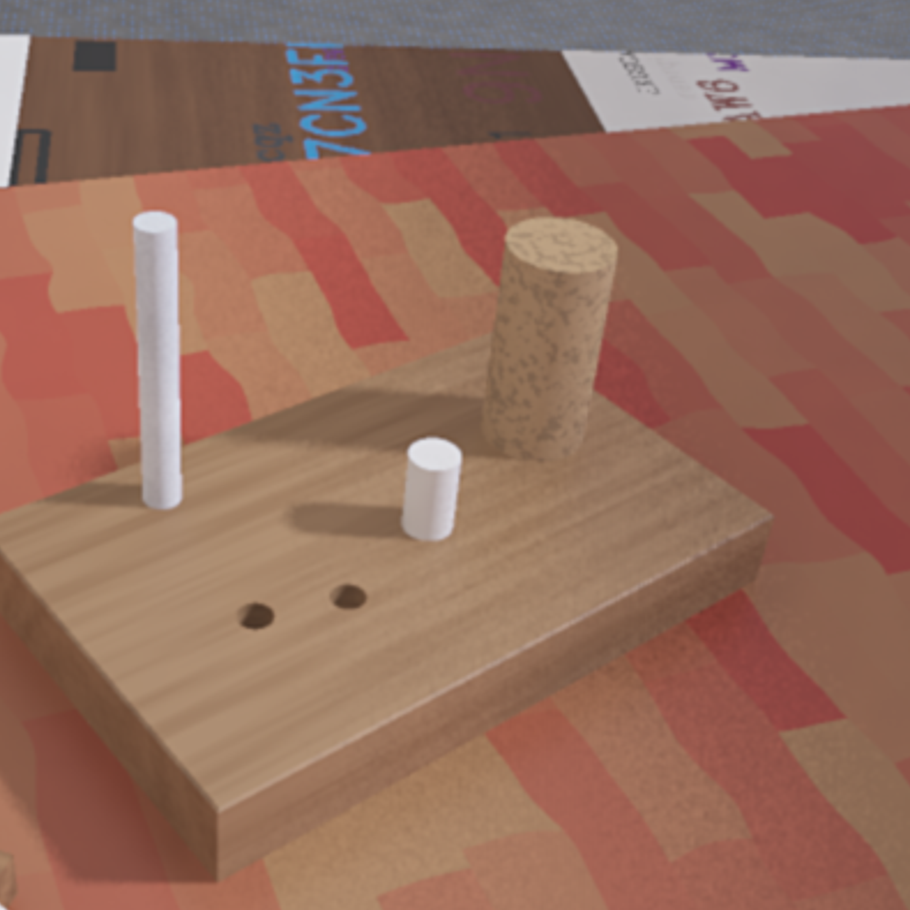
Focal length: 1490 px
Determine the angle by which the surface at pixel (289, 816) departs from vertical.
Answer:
~0°.
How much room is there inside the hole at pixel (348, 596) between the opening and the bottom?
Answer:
~0.4 centimetres.
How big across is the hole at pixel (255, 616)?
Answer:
~0.6 centimetres.
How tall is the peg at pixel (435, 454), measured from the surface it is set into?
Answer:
~1.5 centimetres.
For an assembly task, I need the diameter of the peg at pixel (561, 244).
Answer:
~2.0 centimetres.
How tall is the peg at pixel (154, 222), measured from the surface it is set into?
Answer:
~5.4 centimetres.
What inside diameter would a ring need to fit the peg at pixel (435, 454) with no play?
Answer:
~0.9 centimetres.
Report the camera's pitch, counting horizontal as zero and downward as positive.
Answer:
~36°.
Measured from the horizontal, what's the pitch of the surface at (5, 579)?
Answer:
~89°.
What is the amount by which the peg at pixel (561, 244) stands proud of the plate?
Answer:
~4.1 centimetres.
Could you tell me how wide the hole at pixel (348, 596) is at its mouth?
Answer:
~0.6 centimetres.
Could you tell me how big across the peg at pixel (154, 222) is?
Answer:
~0.7 centimetres.
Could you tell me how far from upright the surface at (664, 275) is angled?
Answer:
~90°.
